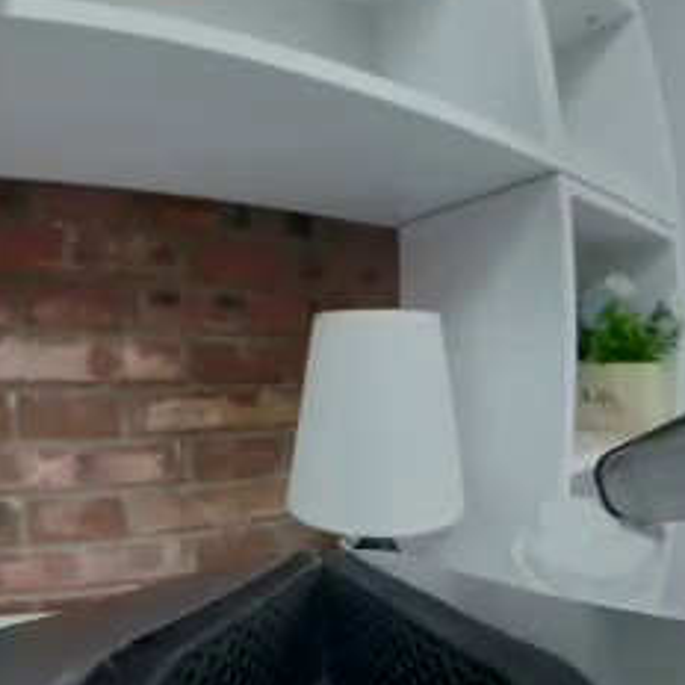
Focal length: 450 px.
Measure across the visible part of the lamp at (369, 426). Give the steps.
Actual size: about 12.2 cm
Opposite edges: (299, 426), (453, 426)
Apparent size = 453 - 299 = 154 px
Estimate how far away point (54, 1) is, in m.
0.168
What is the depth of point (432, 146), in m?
0.316
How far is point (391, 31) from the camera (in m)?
0.515
